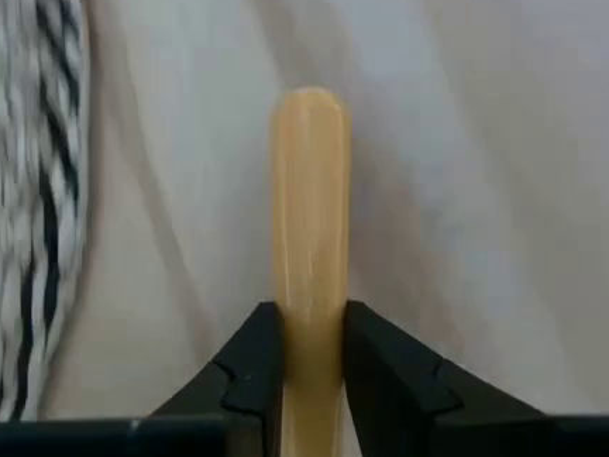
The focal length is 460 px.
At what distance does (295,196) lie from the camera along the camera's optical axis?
0.106 m

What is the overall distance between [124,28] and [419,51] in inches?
3.31

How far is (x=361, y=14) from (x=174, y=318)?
0.100m

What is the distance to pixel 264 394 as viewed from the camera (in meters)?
0.064

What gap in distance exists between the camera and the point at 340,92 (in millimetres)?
131

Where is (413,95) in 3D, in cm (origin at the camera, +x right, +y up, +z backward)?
(3.1, 3.8, -13.3)

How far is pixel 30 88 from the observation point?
0.384ft

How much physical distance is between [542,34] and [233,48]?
9.0 centimetres

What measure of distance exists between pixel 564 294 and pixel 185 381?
0.347ft

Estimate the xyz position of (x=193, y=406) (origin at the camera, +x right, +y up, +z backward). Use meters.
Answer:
(-0.015, -0.024, -0.059)

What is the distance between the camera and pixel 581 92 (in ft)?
0.454

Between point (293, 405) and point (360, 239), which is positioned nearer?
point (293, 405)

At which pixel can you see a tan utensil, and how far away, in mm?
[308, 192], 106 mm

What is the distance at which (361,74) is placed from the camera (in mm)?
132

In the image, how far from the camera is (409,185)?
0.130 m

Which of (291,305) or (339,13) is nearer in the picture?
(291,305)

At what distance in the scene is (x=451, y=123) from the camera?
133mm
